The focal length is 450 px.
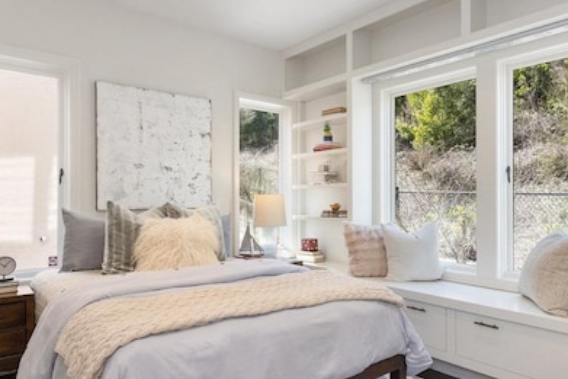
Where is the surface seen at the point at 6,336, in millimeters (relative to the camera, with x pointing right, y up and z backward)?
(-1654, -880, -2616)

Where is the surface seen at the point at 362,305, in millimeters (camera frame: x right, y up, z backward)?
(403, -600, -2260)

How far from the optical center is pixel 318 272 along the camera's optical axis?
2.82m

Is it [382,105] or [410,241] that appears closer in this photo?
[410,241]

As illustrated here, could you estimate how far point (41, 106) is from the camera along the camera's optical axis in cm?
341

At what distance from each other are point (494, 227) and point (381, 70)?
1551 millimetres

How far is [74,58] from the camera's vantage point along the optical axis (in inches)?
136

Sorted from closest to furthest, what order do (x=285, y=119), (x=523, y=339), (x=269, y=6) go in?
(x=523, y=339) < (x=269, y=6) < (x=285, y=119)

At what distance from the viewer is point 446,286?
129 inches

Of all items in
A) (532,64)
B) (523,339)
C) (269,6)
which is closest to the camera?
(523,339)

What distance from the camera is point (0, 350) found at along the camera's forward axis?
2.59 metres

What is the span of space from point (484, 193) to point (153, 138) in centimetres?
260

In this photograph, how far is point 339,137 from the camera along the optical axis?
4.48m

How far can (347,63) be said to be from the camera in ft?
13.4

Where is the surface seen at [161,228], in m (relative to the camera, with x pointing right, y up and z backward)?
(-0.80, -0.27, -2.96)

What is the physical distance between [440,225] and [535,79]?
48.8 inches

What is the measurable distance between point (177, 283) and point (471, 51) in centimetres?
258

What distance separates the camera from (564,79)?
119 inches

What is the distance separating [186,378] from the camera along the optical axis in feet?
5.14

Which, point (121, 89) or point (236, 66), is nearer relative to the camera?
point (121, 89)

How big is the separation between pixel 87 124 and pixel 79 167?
1.12 feet

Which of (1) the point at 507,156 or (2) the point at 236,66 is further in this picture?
(2) the point at 236,66

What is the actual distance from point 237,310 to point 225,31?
3034 millimetres
